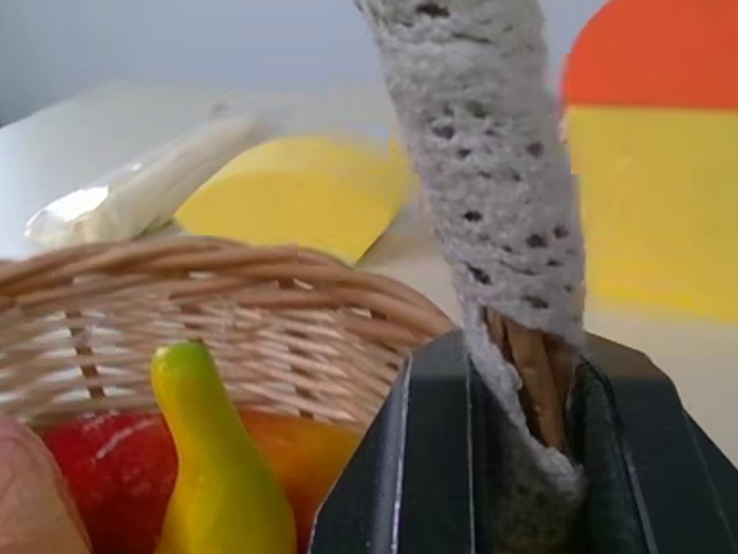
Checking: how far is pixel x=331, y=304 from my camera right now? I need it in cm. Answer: 21.2 centimeters.
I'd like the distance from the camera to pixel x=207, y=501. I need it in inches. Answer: 6.4 inches.
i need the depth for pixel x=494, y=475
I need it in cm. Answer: 7.3 centimeters.
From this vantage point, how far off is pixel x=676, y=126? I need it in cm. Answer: 29.1 centimeters.
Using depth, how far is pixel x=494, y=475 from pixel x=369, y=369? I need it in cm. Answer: 13.6 centimeters.
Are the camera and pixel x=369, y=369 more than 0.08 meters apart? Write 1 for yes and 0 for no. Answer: 1
